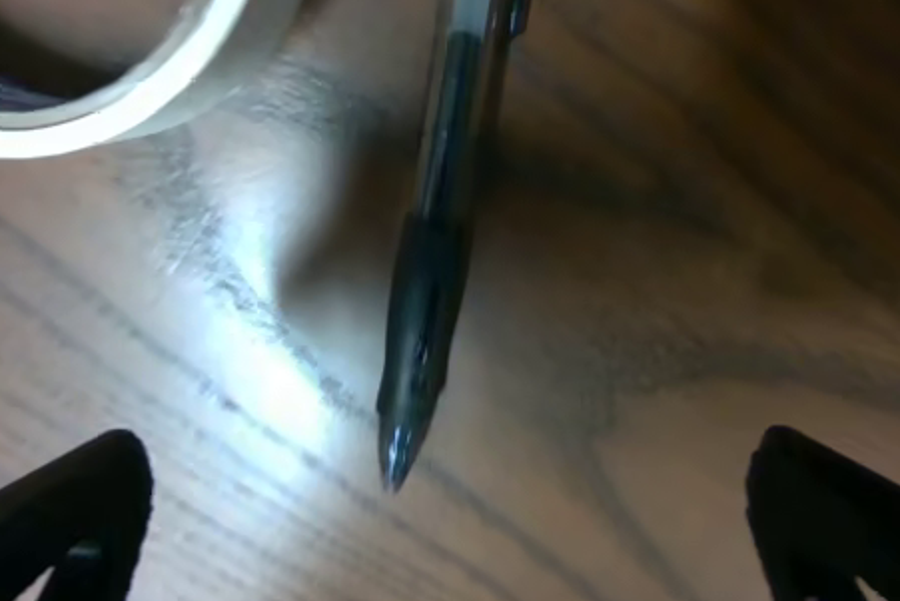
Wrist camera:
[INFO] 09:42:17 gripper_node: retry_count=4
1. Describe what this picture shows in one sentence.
A dark pen with a clear barrel lies on a shiny wood-grain surface near part of a pale ring-shaped object, with two black gripper fingertips at the lower corners.
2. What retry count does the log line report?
4 retries
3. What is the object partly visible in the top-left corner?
A pale ring, possibly a tape roll
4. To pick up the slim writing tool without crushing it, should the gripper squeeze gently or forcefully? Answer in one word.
Gently
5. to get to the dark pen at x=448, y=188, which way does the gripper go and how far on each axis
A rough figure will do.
right by 0 centimetres, then up by 3 centimetres, then forward by 4 centimetres
